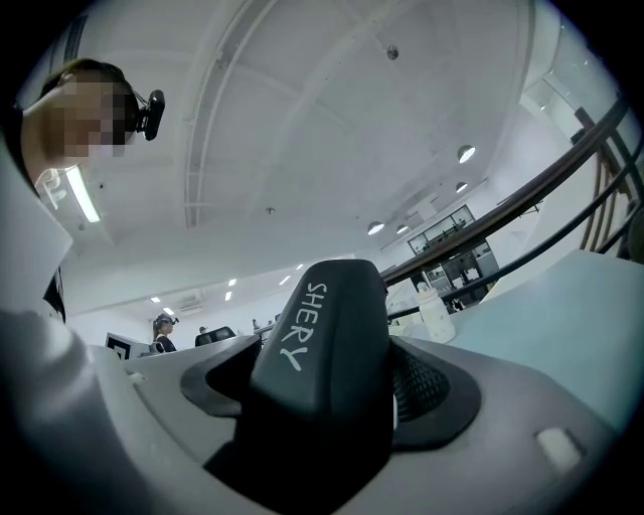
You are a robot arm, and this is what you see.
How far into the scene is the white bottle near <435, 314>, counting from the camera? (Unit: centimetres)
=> I'd say 37.3 cm.
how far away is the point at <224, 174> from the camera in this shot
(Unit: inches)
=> About 88.1 in from the camera.
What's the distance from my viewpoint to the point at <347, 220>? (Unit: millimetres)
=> Close to 5516 mm.
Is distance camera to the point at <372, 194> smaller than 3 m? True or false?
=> False
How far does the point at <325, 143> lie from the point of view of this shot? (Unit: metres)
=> I'd estimate 2.565 m.
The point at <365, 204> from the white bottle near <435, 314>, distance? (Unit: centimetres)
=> roughly 522.4 cm
